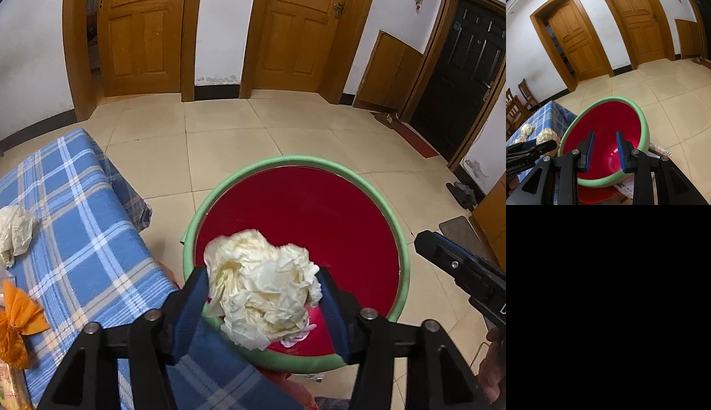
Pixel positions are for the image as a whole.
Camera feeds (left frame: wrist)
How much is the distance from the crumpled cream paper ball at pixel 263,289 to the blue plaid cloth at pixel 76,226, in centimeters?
17.9 centimeters

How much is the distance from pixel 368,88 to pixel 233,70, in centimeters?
134.7 centimeters

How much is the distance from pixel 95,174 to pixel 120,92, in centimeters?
193.1 centimeters

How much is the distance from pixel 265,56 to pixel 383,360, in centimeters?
203.8 centimeters

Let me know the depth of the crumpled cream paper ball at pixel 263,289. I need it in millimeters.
99 millimeters

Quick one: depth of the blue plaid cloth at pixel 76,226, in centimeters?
16.0 centimeters

